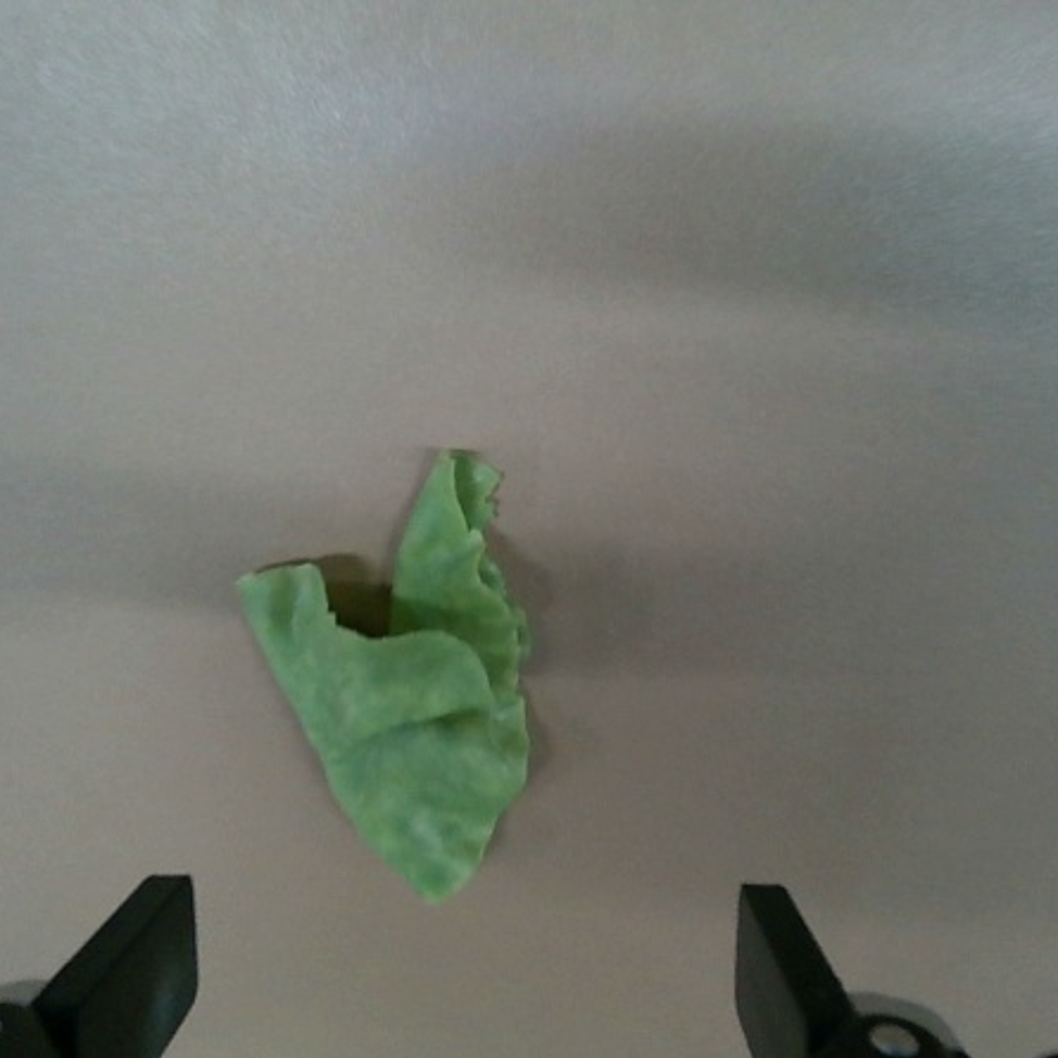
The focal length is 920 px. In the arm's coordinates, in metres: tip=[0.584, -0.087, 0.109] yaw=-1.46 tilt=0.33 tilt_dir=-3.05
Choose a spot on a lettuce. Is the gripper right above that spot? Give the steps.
Lettuce: at (405, 690)
Where the gripper would land: (486, 694)
Gap right in the picture ≈ -0.021 m
Gap up in the picture ≈ 0.001 m
Picture right, in the arm's axes = (cos(yaw), sin(yaw)) = (cos(-1.46), sin(-1.46)) = (0.111, -0.994)
Picture up, in the arm's axes = (-sin(yaw), cos(yaw)) = (0.994, 0.111)
Move = gap right × picture right + gap up × picture up = -0.021 × (0.111, -0.994) + 0.001 × (0.994, 0.111) = (-0.001, 0.021) m
Target = tip + move = (0.584, -0.087) + (-0.001, 0.021) = (0.583, -0.066) m
Length of the move = √((-0.001)² + 0.021²) = 0.021 m
Lined up (within 0.02 m)? 0.021 ≥ 0.02, so no
